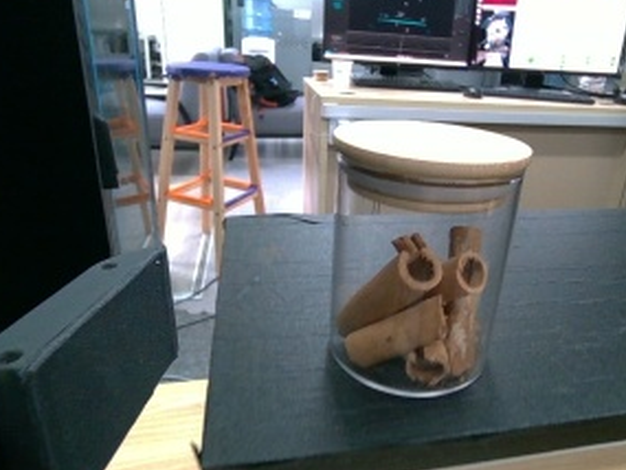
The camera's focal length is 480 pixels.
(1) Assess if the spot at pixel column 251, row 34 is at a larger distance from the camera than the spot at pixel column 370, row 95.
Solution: Yes
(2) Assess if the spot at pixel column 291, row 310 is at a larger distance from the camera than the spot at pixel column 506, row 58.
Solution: No
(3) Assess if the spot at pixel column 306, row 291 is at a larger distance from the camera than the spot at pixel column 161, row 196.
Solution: No
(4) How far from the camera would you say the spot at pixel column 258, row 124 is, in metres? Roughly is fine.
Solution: 3.5 m
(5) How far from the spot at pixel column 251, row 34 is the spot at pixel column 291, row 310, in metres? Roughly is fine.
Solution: 3.8 m
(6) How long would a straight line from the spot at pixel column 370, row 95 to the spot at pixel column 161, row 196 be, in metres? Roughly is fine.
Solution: 0.9 m
